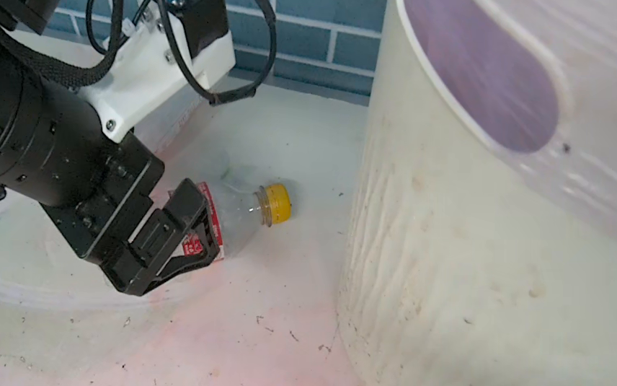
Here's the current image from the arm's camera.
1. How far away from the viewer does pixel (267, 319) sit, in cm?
39.3
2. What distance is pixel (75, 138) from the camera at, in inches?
9.1
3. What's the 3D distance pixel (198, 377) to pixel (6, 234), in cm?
23.1
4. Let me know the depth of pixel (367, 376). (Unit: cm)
35.2
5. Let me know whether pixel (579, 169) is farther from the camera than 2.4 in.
Yes
